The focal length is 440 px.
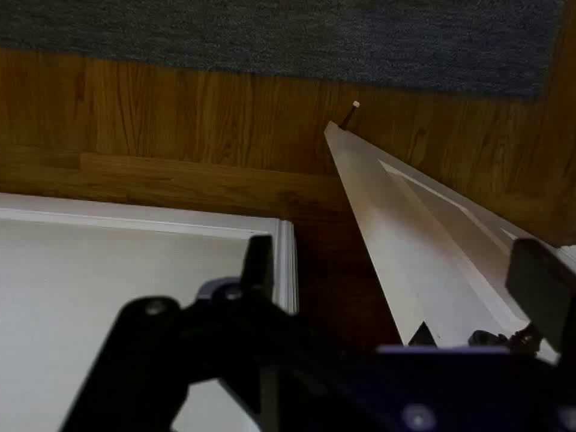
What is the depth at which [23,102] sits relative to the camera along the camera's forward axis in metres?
1.153

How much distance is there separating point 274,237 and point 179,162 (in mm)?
331

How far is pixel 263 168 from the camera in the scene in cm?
121.9

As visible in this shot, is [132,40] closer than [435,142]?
Yes

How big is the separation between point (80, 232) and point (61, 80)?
0.386 m

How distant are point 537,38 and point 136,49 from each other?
1.003 m

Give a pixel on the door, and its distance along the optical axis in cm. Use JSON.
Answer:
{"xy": [381, 227], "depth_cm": 54.6}

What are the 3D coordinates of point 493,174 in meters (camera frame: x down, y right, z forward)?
(-0.119, 0.587, 1.230)

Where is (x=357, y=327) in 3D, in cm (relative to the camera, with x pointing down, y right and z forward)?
(36.3, 22.5, 141.5)

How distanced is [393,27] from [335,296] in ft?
2.566

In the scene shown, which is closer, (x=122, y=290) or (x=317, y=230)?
(x=122, y=290)

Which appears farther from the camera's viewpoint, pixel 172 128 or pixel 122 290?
pixel 172 128

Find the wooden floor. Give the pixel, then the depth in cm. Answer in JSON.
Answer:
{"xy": [164, 108], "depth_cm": 115.8}

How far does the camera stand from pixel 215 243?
111.5 centimetres

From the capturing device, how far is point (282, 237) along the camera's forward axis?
116.1 cm

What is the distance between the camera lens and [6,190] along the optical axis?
4.068 ft

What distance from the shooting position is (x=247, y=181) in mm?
1232

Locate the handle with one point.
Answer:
[488, 339]

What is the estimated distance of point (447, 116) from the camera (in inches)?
45.91

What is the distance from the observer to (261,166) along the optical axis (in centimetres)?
121.7
